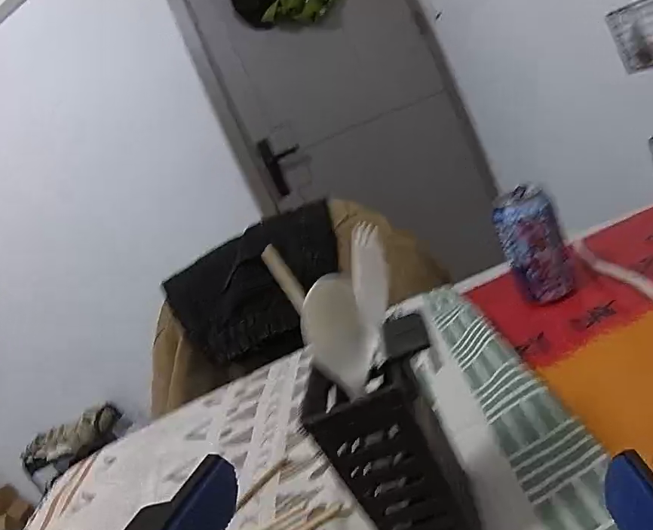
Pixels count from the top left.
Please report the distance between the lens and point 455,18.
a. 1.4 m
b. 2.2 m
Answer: a
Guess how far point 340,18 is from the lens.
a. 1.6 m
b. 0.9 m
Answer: a
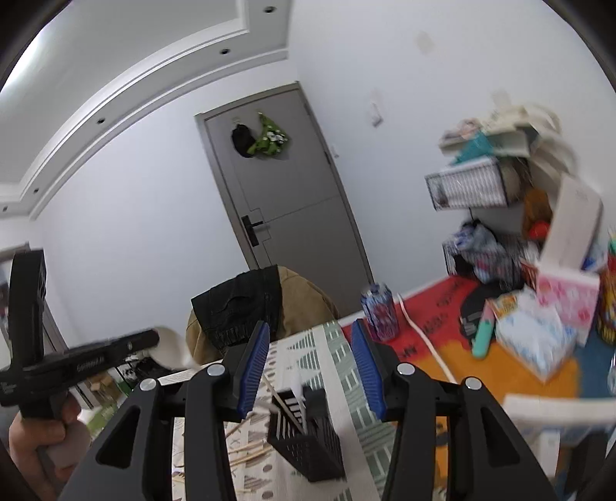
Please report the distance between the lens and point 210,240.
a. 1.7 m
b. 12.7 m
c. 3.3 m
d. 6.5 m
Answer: a
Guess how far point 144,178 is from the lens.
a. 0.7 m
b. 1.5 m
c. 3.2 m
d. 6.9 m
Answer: b
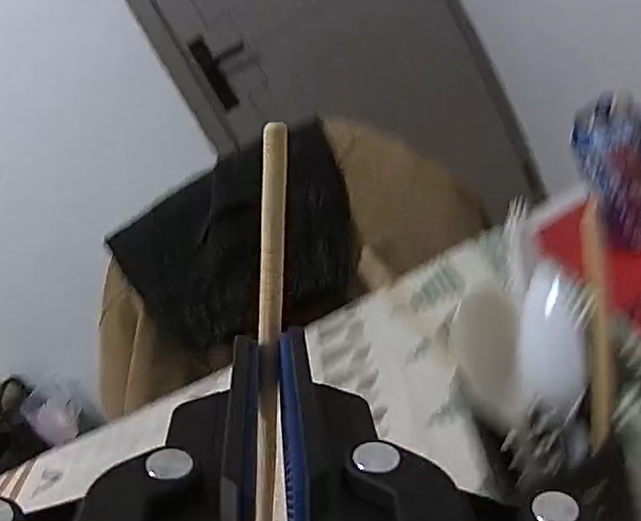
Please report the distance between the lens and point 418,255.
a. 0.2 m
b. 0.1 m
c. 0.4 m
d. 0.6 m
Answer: d
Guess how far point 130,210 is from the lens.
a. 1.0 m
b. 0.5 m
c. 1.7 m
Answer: c
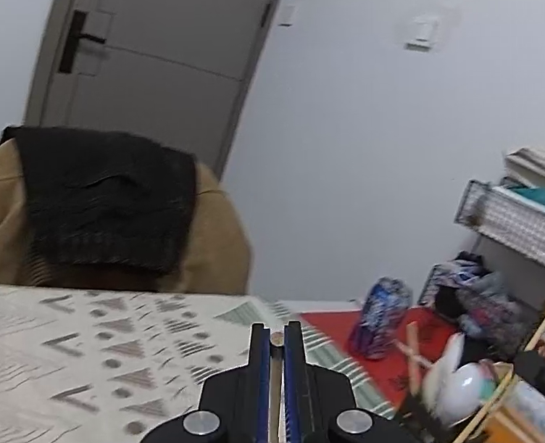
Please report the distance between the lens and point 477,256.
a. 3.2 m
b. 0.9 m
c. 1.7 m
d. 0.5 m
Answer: b
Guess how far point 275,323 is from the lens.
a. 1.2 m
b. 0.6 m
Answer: b
